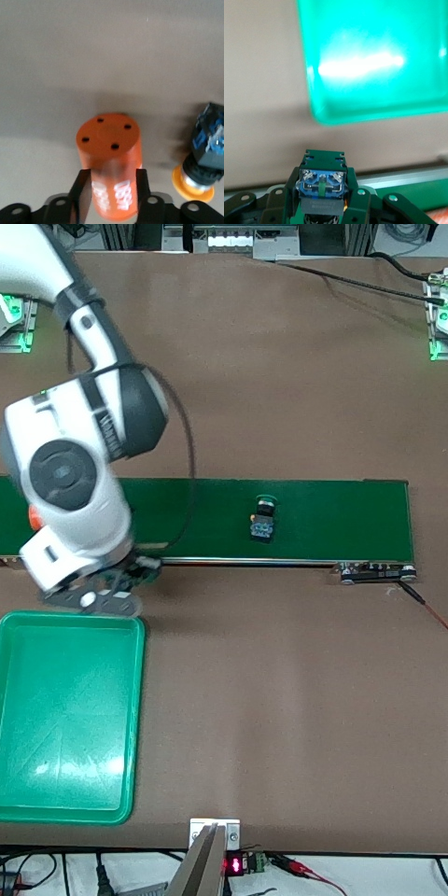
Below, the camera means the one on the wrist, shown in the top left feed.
How long do you think the orange cylinder near x=108, y=140 is?
0.082 m

How wide do my fingers need to spread to hold the orange cylinder near x=108, y=140?
0.037 m

